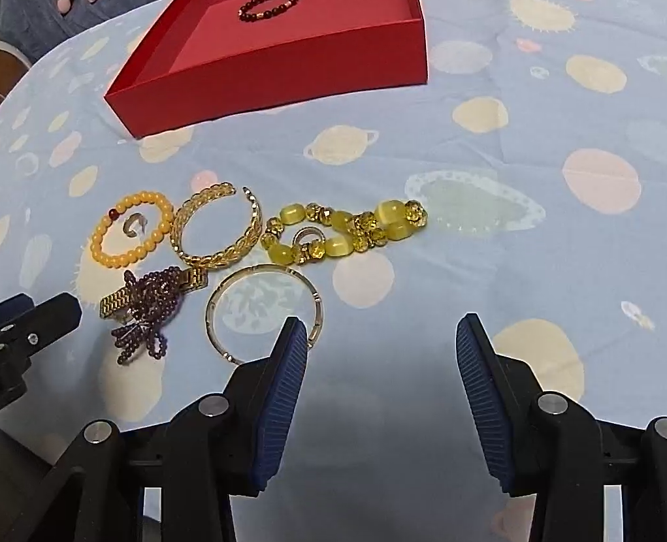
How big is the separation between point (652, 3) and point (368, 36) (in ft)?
1.08

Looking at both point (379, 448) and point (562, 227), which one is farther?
point (562, 227)

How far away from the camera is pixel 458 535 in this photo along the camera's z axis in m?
0.13

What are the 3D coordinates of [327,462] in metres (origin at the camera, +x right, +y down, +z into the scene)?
(-0.004, 0.081, 0.158)

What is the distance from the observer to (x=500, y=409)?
0.260ft

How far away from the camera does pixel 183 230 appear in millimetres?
234

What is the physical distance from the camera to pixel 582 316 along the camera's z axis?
0.509 feet

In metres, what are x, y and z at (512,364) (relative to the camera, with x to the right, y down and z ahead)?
(0.043, 0.024, 0.091)

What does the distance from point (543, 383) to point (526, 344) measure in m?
0.02

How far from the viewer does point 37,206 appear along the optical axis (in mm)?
297

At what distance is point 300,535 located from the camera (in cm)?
14.6

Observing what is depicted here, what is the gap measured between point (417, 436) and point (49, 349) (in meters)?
0.23

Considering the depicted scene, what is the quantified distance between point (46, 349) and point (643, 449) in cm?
30.5

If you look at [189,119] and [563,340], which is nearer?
[563,340]

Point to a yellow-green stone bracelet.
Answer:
(347, 230)

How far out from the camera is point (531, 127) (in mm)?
208

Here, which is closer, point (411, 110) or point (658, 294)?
point (658, 294)

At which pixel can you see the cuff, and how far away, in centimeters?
[216, 224], 22.9 centimeters

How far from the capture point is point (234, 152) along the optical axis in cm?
25.5
